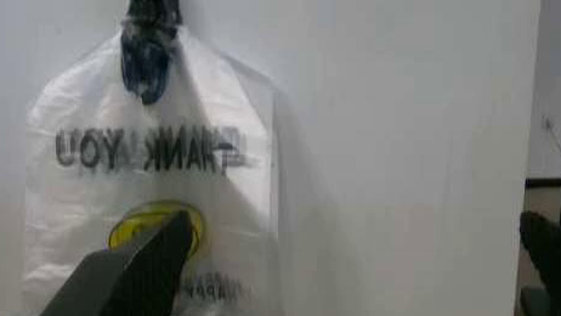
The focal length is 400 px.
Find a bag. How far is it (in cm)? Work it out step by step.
Pixel: (118, 163)
Edge pixels: (26, 218), (275, 209)
Apparent span = √((275 - 26)² + (218 - 209)²) = 249 px
Real span ≈ 31.1 cm
Distance from the camera = focal length · real span / apparent span = 400 · 31.1 / 249 = 50.0 cm
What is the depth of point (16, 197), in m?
0.53
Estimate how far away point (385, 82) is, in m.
0.54
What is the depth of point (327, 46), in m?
0.52
